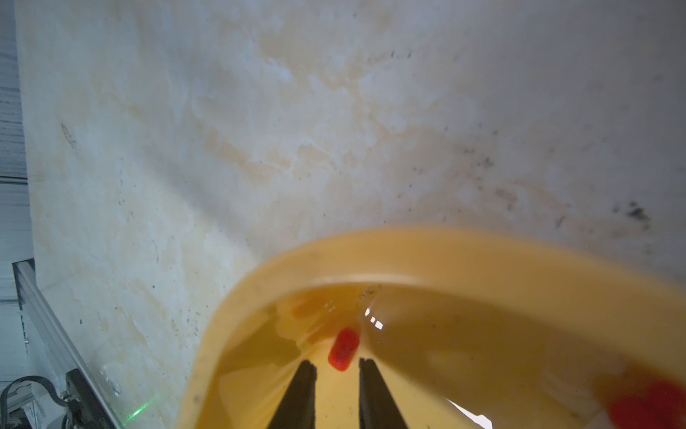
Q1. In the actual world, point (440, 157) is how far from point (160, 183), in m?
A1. Roughly 0.177 meters.

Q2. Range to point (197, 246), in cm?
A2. 15.6 centimeters from the camera.

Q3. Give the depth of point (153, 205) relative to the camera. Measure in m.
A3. Maybe 0.174 meters.

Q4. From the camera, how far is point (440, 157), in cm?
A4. 8.2 centimeters, roughly.

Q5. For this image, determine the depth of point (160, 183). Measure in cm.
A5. 16.5 centimeters.

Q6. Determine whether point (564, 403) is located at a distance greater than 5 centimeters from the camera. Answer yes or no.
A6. yes

